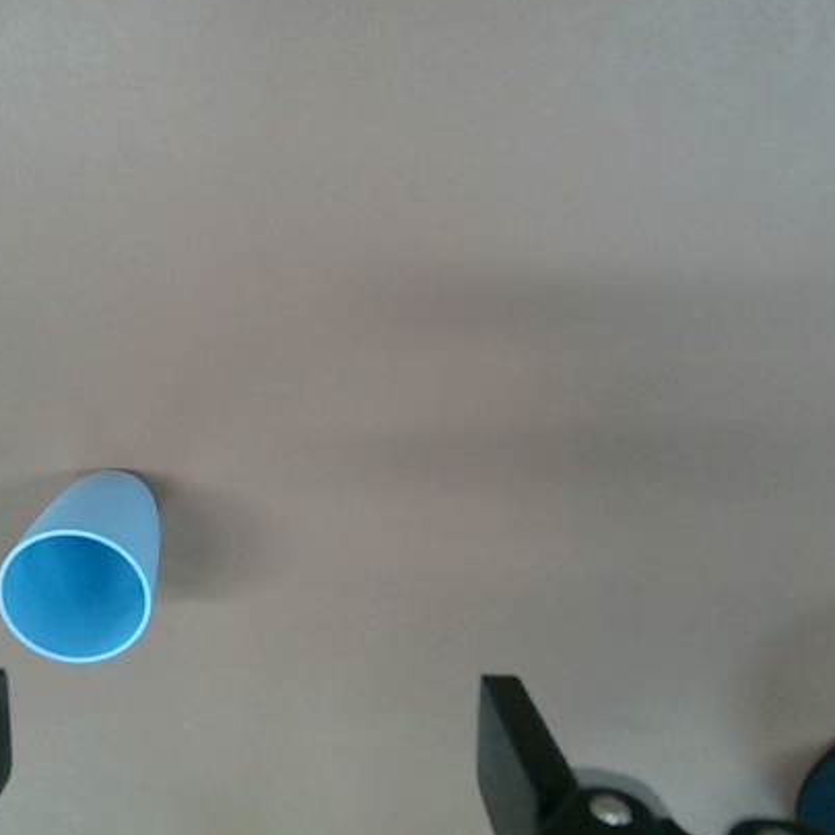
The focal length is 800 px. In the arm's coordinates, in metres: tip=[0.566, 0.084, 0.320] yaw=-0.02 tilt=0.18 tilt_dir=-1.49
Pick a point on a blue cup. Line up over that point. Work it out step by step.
Blue cup: at (77, 584)
Going straight down, the gripper lands at: (268, 344)
Gap right in the picture ≈ -0.116 m
Gap up in the picture ≈ -0.133 m
Picture right, in the arm's axes = (cos(yaw), sin(yaw)) = (cos(-0.02), sin(-0.02)) = (1.000, -0.020)
Picture up, in the arm's axes = (-sin(yaw), cos(yaw)) = (0.020, 1.000)
Move = gap right × picture right + gap up × picture up = -0.116 × (1.000, -0.020) + (-0.133) × (0.020, 1.000) = (-0.119, -0.131) m
Target = tip + move = (0.566, 0.084) + (-0.119, -0.131) = (0.447, -0.047) m
Length of the move = √((-0.119)² + (-0.131)²) = 0.177 m
Lined up already (within 0.02 m)? 0.177 ≥ 0.02, so no
